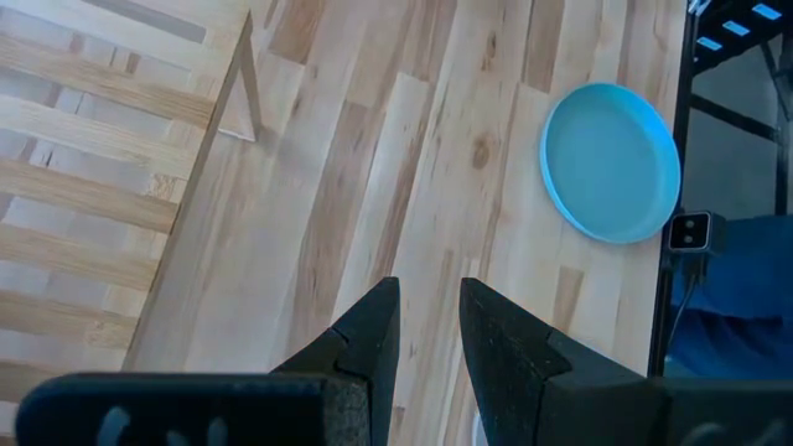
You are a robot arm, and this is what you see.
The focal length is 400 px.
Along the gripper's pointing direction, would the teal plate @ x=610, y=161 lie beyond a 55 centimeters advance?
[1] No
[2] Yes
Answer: [1] No
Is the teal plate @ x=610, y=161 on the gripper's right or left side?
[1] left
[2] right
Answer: [2] right
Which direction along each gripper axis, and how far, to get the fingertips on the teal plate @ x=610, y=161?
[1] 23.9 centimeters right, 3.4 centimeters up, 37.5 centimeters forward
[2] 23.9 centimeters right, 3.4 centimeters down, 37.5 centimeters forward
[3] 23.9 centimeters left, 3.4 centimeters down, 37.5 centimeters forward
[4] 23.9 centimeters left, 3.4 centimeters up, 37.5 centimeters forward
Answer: [2] 23.9 centimeters right, 3.4 centimeters down, 37.5 centimeters forward
